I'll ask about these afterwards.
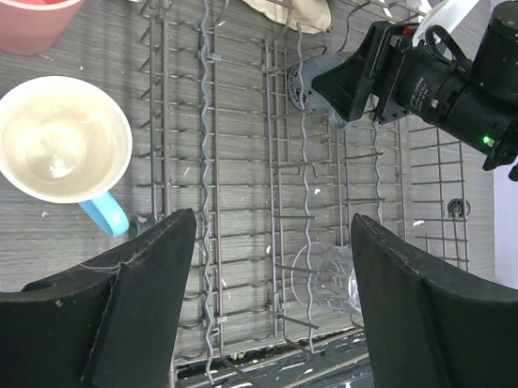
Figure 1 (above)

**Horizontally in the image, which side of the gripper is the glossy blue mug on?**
left

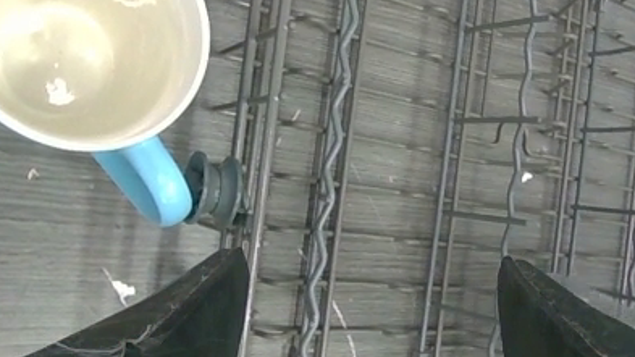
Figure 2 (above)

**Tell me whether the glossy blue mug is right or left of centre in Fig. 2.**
left

